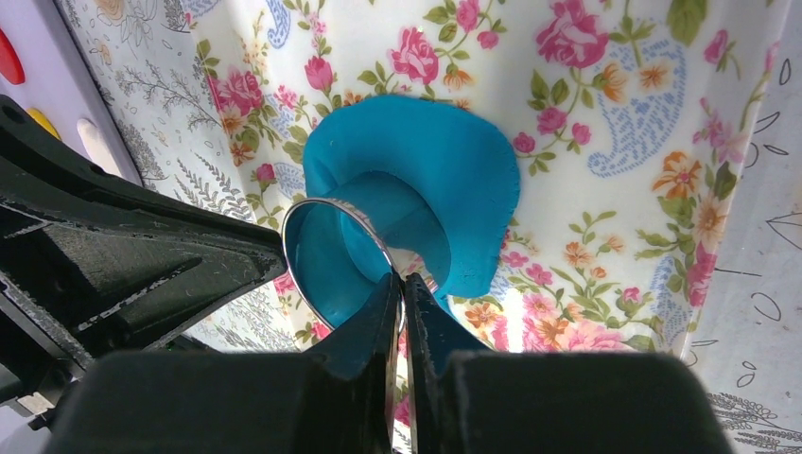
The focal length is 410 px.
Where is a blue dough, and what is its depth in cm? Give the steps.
Pixel: (416, 139)
Endpoints: (335, 111), (502, 238)
Span in pixels = √((502 − 335)² + (238 − 111)²) = 210 px
Actual span ≈ 8.9 cm
Depth = focal length × actual span / span in pixels = 410 × 8.9 / 210 = 17.4 cm
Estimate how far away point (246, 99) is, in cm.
20.9
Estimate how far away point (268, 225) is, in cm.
24.1
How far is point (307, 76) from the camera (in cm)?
17.9
